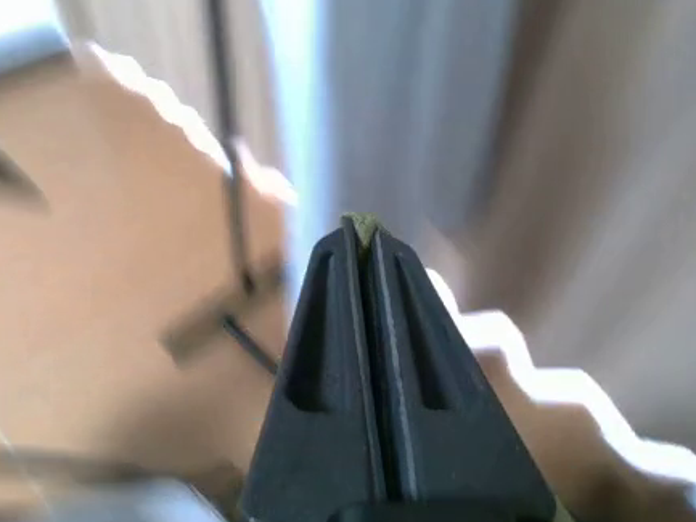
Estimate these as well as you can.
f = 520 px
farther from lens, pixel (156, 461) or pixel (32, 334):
Pixel (32, 334).
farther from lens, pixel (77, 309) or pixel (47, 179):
Pixel (47, 179).
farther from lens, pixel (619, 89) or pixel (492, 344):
Pixel (492, 344).
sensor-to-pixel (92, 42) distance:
132 centimeters.
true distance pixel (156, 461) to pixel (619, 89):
87 centimeters.
